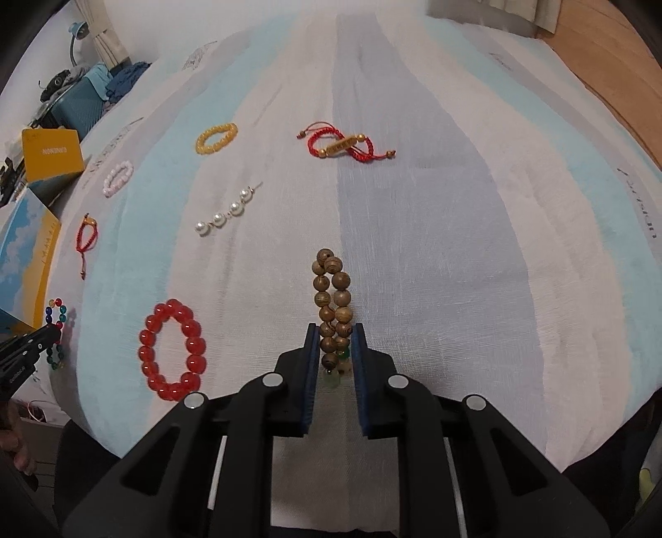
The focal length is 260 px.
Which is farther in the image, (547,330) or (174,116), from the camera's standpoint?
(174,116)

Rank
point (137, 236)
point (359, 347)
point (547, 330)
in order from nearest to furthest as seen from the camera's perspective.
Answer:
point (359, 347) < point (547, 330) < point (137, 236)

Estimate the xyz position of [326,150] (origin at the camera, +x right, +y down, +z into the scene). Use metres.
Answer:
(-0.010, -0.109, 0.215)

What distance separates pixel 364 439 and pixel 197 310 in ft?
0.473

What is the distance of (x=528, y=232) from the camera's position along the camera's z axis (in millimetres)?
175

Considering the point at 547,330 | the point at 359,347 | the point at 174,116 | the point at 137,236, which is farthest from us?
the point at 174,116

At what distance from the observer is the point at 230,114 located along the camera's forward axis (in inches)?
12.04

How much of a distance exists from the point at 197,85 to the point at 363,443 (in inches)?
29.01

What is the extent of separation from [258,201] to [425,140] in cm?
17.9

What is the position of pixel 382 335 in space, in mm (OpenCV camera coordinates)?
(28, 41, 152)

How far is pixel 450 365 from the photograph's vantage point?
0.457 feet

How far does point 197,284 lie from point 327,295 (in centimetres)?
11.6

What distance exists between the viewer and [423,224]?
7.23 inches

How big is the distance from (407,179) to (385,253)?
7.7cm

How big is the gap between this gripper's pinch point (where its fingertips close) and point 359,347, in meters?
0.035

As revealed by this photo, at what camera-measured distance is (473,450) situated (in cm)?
4.6

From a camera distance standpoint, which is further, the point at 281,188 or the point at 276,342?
the point at 281,188

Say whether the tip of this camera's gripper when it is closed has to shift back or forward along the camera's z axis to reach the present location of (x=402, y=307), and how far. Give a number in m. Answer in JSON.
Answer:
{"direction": "forward", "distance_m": 0.029}

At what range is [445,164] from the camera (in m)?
0.213

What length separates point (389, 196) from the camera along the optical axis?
19.7 centimetres

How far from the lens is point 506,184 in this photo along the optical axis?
0.199 metres

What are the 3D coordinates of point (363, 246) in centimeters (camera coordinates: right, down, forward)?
(1.8, -1.6, 17.8)

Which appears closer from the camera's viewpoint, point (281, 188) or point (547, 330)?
point (547, 330)

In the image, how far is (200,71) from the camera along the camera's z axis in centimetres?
51.2

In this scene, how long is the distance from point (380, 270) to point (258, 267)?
0.086m

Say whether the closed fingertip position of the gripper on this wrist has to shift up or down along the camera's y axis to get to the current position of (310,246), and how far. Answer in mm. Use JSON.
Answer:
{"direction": "up", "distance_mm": 53}

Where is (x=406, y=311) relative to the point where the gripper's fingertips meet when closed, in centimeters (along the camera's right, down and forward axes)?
(4.2, -1.0, 2.8)
